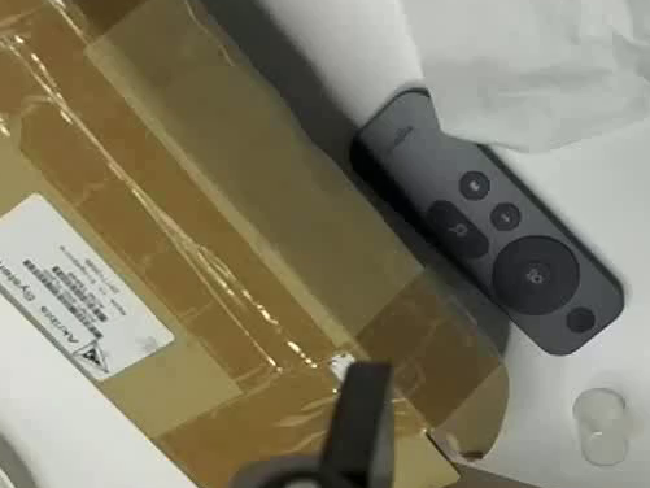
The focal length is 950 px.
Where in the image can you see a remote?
[489, 219]

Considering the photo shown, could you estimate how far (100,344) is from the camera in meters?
0.409

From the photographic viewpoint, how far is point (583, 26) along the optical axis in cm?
37.0

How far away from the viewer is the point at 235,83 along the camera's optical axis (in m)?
0.351

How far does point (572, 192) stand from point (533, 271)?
3.9 cm

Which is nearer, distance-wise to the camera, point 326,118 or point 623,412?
point 326,118

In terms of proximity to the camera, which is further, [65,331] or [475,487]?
[475,487]

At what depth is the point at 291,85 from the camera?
405 millimetres

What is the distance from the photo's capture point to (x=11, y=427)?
0.501 meters

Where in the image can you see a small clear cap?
(600,426)

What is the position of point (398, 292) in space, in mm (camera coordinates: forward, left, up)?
(373, -29, -19)

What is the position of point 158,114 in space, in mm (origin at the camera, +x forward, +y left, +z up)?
(342, 56, 44)

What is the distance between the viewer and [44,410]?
1.622ft

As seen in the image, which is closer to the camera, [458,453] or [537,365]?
[458,453]

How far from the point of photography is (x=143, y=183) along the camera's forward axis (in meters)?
0.358

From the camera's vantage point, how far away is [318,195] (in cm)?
36.1

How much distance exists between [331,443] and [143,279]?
0.265 metres

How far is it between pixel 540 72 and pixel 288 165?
10.9 centimetres

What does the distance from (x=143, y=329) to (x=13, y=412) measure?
13.8cm
